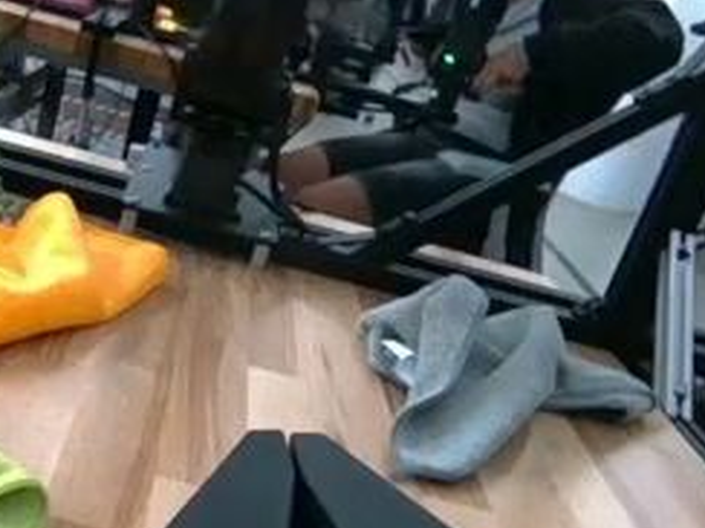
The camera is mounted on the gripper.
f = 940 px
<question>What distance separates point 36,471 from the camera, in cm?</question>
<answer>38.7 cm</answer>
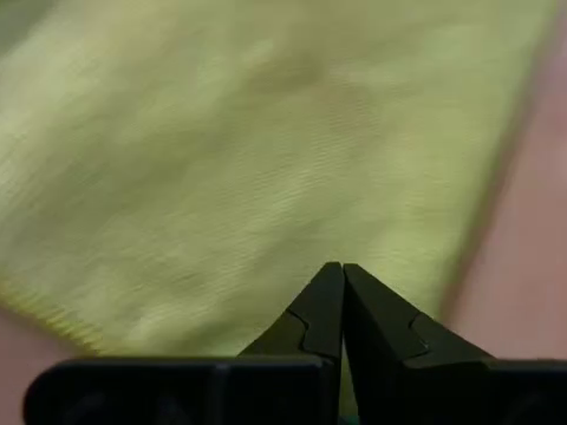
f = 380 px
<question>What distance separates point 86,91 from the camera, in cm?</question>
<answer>11.3 cm</answer>
